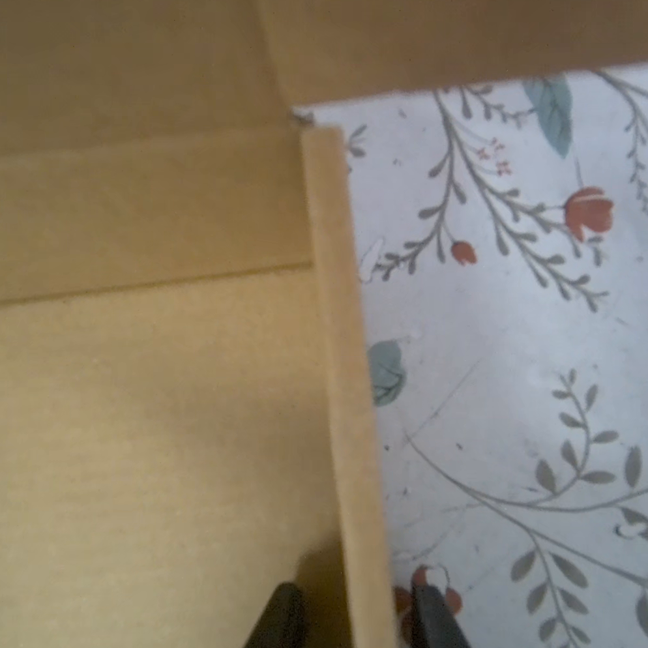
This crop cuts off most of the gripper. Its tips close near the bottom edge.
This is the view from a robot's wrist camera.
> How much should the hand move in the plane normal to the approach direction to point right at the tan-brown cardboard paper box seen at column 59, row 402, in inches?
2.8 in left, then 1.3 in up
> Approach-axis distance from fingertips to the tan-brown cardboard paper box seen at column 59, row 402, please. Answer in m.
0.025 m
